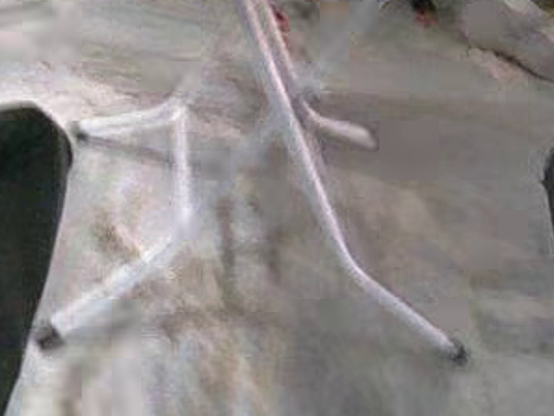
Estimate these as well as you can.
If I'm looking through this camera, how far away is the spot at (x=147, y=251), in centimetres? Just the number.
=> 123.4
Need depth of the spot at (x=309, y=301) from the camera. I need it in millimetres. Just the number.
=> 1195
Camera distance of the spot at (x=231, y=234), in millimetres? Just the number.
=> 1281
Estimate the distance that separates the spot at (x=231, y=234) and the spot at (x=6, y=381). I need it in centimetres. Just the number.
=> 119.9
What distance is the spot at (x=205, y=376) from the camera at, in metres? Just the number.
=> 1.065
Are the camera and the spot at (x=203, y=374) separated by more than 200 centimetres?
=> no
